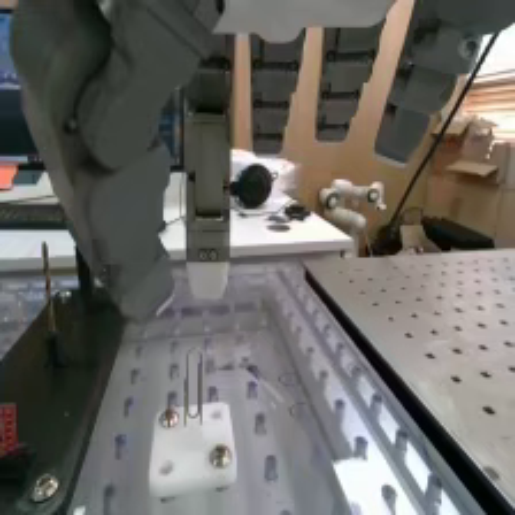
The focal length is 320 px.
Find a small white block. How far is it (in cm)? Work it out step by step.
Location: (180, 454)
Edges: (152, 455), (234, 444)
Span in pixels = √((234 − 152)² + (455 − 444)²) = 83 px
Actual span ≈ 3.8 cm
Depth = focal length × actual span ÷ span in pixels = 320 × 3.8 ÷ 83 = 14.7 cm
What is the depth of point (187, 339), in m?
0.24
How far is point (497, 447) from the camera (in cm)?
16.6
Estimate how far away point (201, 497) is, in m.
0.14
